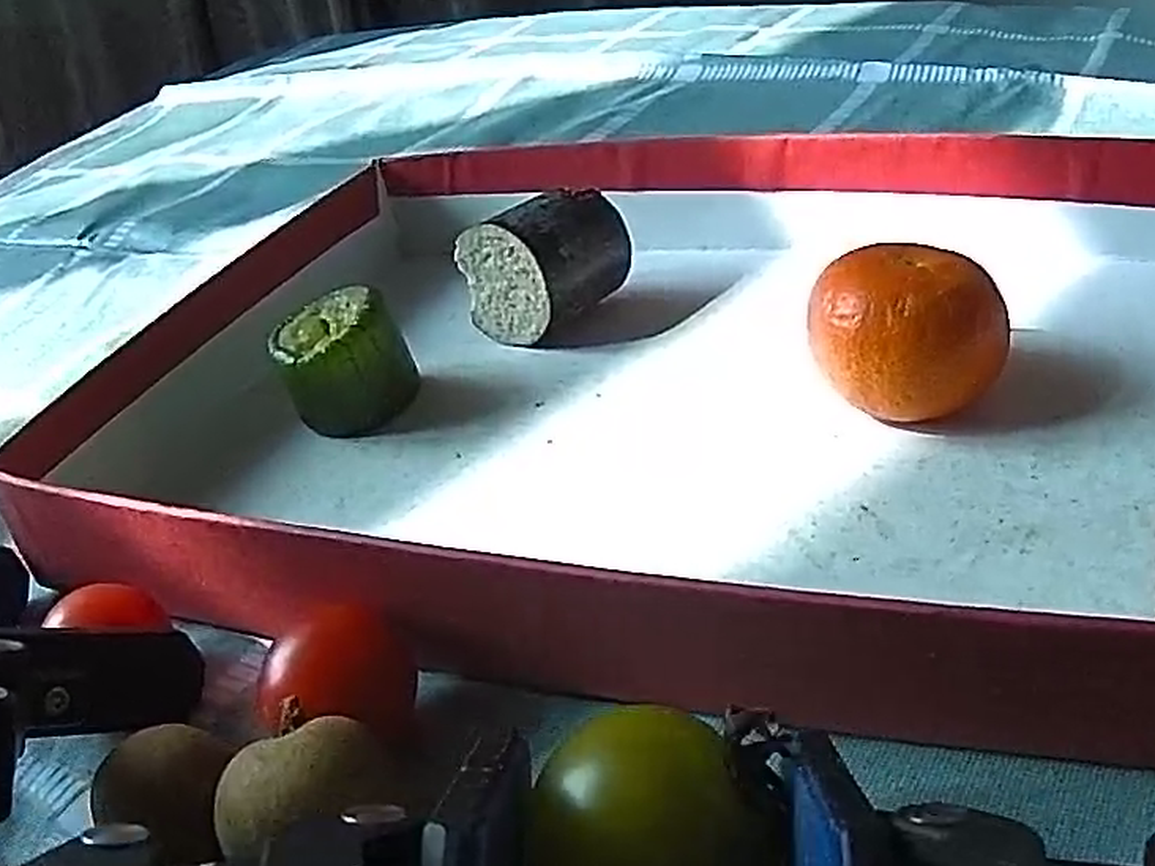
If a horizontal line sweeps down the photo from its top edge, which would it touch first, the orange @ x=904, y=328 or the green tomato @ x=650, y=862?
The orange
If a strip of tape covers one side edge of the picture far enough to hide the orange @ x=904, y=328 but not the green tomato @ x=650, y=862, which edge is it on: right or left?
Right
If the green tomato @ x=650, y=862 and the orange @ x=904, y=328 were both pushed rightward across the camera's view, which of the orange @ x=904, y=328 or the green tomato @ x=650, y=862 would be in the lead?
The orange
